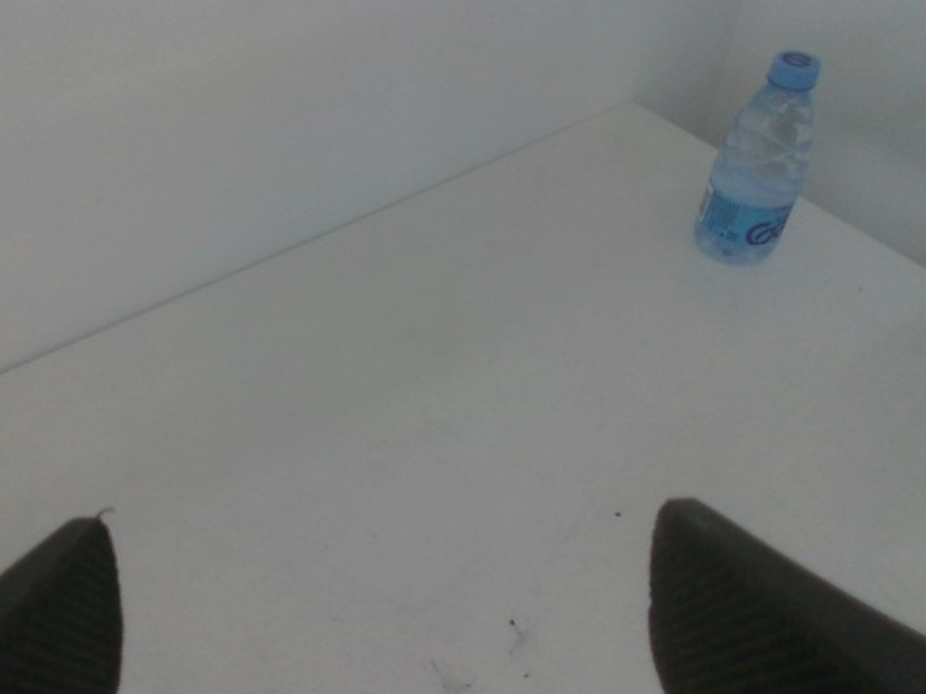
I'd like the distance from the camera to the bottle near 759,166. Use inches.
I'd estimate 25.2 in.
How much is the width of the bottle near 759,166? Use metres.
0.061 m
